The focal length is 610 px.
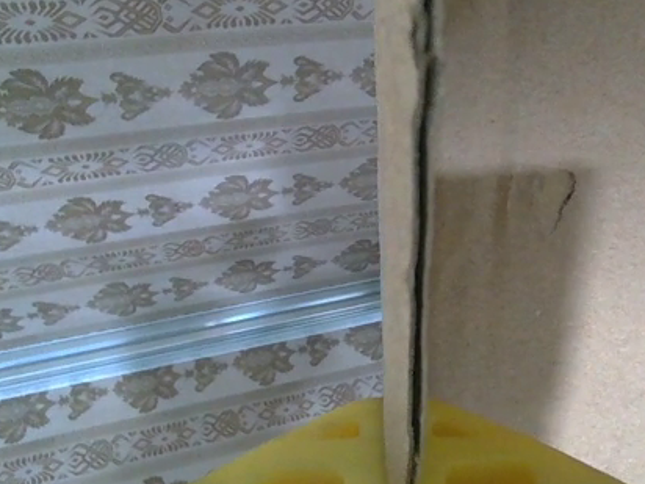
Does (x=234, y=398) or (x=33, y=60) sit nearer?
(x=33, y=60)

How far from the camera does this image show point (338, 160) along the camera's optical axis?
0.586 meters

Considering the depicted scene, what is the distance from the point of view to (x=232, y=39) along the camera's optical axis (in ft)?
1.469

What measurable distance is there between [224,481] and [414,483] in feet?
0.073

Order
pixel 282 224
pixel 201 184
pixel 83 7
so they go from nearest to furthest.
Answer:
pixel 83 7 < pixel 201 184 < pixel 282 224

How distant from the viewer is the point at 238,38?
0.448m

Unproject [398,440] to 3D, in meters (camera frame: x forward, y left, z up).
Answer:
(0.071, -0.009, -0.023)

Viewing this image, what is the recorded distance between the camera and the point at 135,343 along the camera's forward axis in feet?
2.437

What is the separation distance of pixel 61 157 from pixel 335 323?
15.36 inches

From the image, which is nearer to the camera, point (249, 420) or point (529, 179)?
point (529, 179)

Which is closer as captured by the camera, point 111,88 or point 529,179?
point 529,179

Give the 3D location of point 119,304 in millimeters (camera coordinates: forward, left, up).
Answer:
(703, 221, -68)

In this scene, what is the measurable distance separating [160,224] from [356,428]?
0.547 metres

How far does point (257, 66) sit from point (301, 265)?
0.988 feet

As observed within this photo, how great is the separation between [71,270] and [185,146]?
200mm

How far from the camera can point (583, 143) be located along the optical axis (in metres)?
0.088

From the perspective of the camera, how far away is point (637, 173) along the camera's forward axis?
0.299 feet

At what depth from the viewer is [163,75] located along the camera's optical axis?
46.2 cm

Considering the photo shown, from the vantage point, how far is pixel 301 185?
1.986ft

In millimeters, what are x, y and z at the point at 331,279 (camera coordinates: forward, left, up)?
(767, -12, -46)

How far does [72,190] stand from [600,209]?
0.518 meters

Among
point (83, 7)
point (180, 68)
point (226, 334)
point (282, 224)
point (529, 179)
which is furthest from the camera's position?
point (226, 334)

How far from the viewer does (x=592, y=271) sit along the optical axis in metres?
0.098
